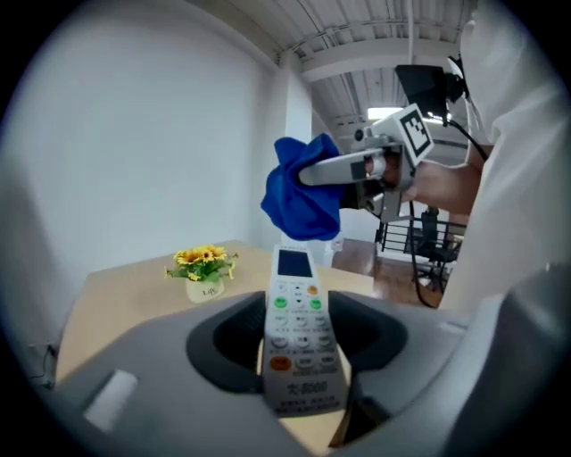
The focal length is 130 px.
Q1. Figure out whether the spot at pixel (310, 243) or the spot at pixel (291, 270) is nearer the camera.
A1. the spot at pixel (291, 270)

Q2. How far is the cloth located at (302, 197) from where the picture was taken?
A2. approx. 14.7 centimetres

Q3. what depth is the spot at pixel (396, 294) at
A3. approx. 127.0 centimetres

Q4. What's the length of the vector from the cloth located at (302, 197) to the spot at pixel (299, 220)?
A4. approx. 2.6 centimetres

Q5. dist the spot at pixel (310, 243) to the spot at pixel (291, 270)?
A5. approx. 161.9 centimetres

